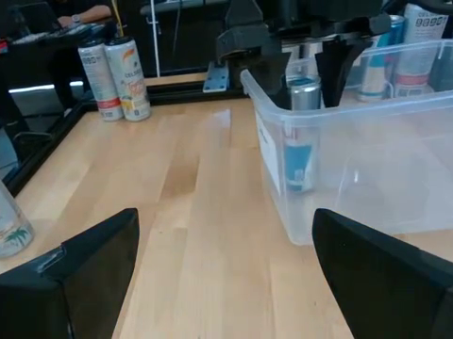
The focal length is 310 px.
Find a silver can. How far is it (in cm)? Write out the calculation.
Location: (92, 52)
Endpoints: (89, 41), (111, 120)
Size in pixels = √((111 − 89)² + (120 − 41)²) = 82 px
Physical size ≈ 15.5 cm
Depth = focal length × physical size ÷ size in pixels = 310 × 15.5 ÷ 82 = 58.6 cm
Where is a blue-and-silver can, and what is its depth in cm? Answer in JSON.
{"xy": [302, 136], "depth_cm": 23.0}
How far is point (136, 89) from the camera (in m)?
0.593
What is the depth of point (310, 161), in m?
0.243
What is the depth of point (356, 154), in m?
0.238
